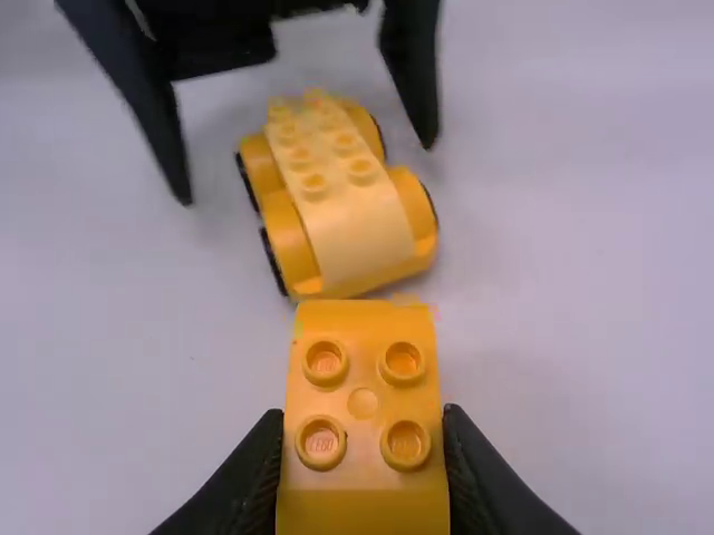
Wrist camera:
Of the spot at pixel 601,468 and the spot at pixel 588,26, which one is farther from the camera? spot at pixel 588,26
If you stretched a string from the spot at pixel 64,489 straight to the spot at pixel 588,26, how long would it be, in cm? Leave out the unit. 35.4
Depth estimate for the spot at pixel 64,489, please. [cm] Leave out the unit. 13.3
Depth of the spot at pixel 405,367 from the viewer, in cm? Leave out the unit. 9.6
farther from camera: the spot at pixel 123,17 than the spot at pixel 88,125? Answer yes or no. No.
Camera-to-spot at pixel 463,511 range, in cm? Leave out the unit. 7.4
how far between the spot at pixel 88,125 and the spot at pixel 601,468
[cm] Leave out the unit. 30.3
